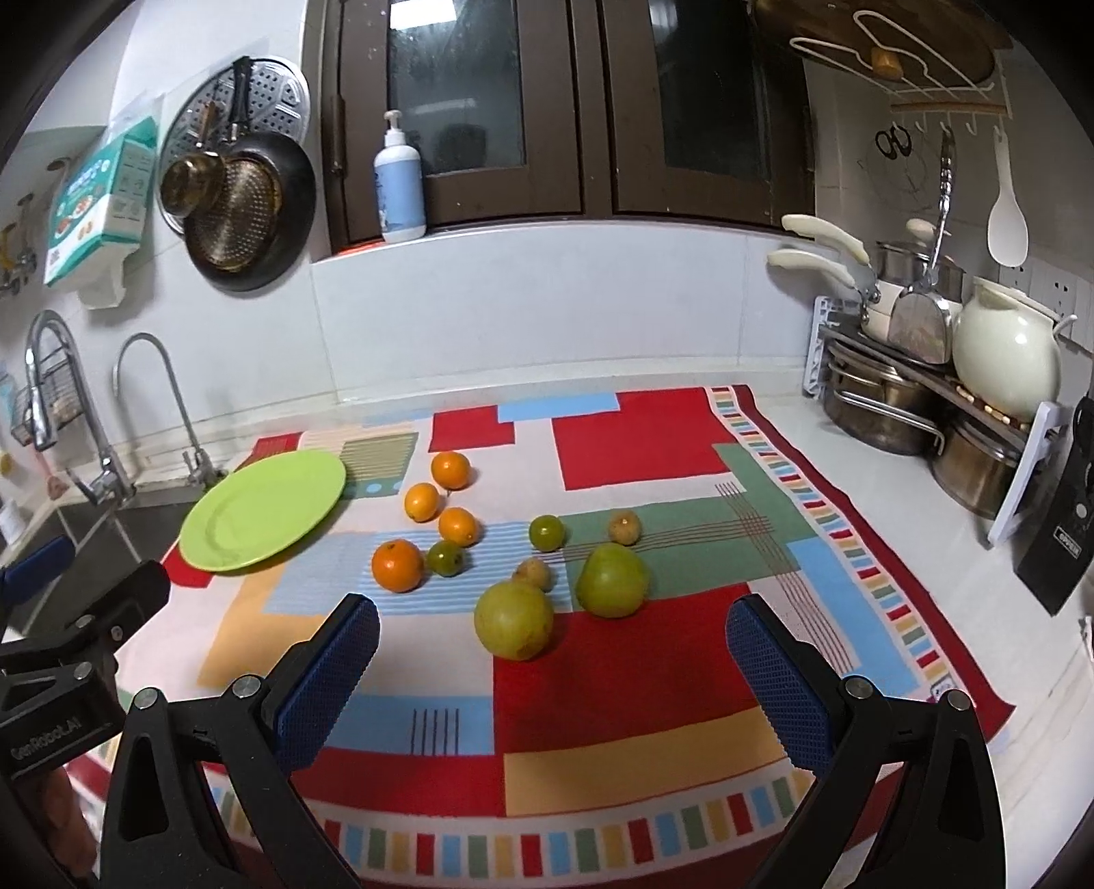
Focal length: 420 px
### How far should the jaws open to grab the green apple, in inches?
1.8 in

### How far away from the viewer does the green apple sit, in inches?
9.9 in

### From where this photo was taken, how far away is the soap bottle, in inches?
15.8 in

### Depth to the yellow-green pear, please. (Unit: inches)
9.0 in

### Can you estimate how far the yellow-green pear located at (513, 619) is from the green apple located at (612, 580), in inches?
2.6 in

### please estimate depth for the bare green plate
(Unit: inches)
15.3 in

